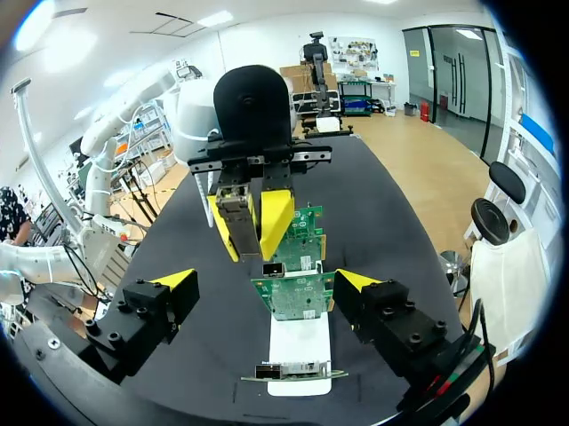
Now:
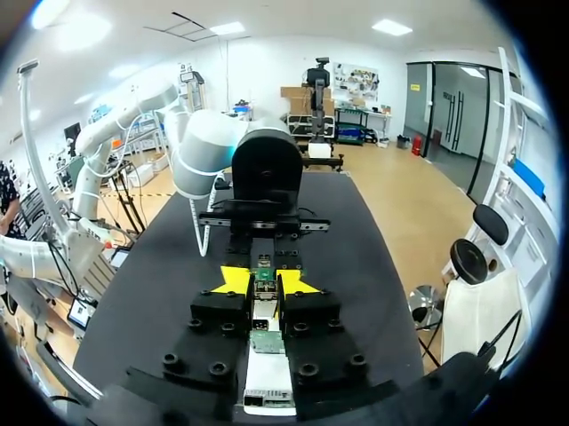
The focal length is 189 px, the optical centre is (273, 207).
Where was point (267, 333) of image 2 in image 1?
[283, 282]
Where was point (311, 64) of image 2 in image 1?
[306, 40]
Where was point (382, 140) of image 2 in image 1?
[389, 109]
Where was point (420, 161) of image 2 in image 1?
[429, 127]
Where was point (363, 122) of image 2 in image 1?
[367, 93]
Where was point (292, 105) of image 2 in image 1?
[294, 83]
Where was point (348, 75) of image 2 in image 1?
[345, 48]
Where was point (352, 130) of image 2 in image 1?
[358, 101]
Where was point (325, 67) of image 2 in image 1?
[321, 41]
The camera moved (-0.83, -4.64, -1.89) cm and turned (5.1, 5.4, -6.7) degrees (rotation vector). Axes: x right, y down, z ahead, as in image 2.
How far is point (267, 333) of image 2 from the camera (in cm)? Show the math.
Match in image 1: (283, 282)
Lens distortion: too large to triangulate
Depth ≈ 14.7 cm
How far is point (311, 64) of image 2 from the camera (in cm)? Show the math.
Match in image 1: (306, 40)
Lens distortion: too large to triangulate
Depth ≈ 294.9 cm
